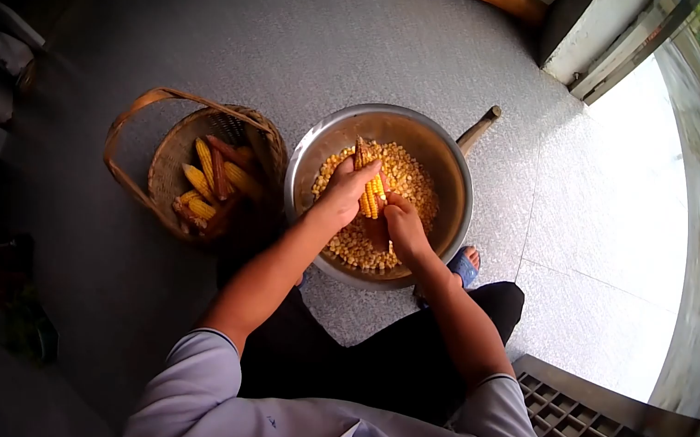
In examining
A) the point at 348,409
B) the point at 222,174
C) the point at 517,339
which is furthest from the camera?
the point at 517,339

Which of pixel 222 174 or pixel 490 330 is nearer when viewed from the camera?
pixel 490 330

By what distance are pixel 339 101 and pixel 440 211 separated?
634 millimetres

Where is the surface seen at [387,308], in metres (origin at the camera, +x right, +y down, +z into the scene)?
(0.122, 0.294, 0.887)

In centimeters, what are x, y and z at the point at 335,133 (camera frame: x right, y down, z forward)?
(-3.1, -18.9, 61.0)

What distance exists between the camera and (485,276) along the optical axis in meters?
0.908

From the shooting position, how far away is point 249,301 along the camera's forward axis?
0.358 metres

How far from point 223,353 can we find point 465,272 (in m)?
0.758

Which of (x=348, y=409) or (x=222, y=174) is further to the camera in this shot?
(x=222, y=174)

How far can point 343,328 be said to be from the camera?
34.64 inches

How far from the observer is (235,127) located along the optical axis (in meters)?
0.824

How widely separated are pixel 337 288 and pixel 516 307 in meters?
0.588

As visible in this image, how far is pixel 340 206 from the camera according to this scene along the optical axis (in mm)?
418

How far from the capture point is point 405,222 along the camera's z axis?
17.14 inches

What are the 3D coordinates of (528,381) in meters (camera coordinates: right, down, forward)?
(0.614, 0.565, 0.708)

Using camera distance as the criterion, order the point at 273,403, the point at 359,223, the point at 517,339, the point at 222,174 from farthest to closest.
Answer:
the point at 517,339 → the point at 222,174 → the point at 359,223 → the point at 273,403

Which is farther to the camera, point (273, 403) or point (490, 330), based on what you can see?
point (490, 330)

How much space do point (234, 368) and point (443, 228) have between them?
44.3cm

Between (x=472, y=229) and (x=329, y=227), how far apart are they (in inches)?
26.88

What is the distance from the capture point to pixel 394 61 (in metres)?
1.025

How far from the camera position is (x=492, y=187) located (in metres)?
0.945

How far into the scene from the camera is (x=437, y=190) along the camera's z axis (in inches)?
22.84

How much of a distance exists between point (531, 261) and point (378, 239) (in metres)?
0.783
